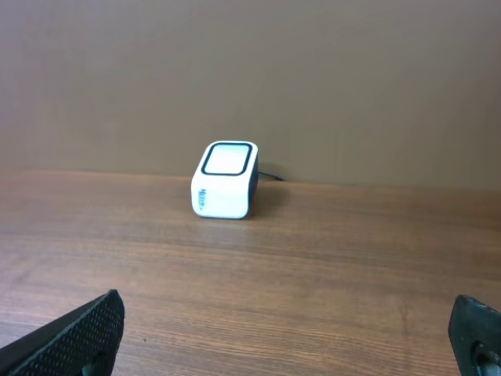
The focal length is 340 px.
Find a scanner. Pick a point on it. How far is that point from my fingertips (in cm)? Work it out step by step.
Where the fingertips would meet: pixel (286, 311), depth ~ 9.5 cm
Scanner: pixel (225, 181), depth ~ 50.5 cm
Forward = object depth - fingertip depth = 50.5 - 9.5 = 41.0 cm
Right of the fingertips ~ -9.1 cm
Down from the fingertips ~ -4.4 cm
Distance = sqrt(forward**2 + right**2 + down**2) = sqrt(41.0**2 + (-9.1)**2 + (-4.4)**2) = 42.2 cm
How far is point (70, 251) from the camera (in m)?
0.450
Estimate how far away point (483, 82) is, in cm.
52.8
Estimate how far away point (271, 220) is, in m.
0.514
